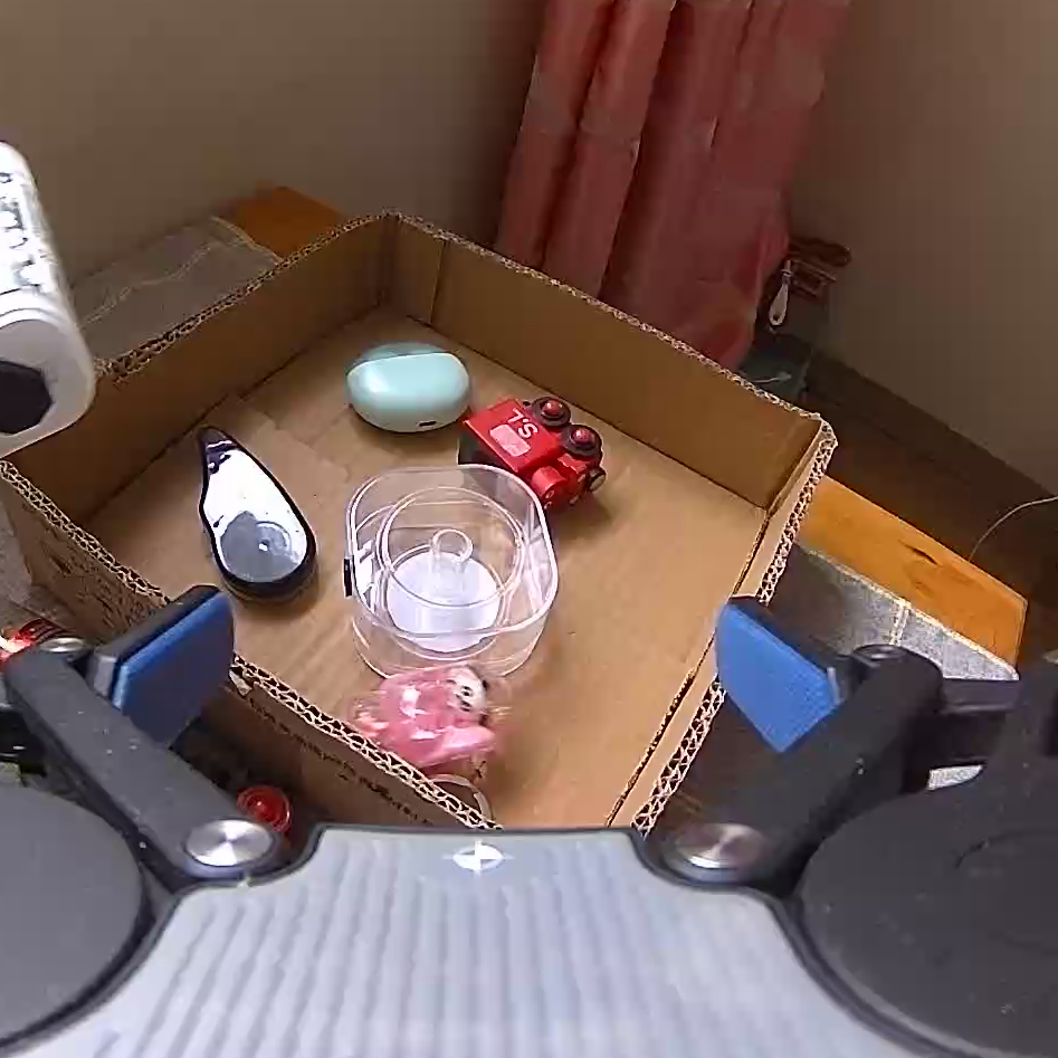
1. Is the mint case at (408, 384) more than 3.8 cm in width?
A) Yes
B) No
A
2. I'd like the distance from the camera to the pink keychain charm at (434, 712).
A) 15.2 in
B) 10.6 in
B
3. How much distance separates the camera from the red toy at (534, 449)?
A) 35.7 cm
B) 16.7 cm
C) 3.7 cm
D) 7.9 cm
A
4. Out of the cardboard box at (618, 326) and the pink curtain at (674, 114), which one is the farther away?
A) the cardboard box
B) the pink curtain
B
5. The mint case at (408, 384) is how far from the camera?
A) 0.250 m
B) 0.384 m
B
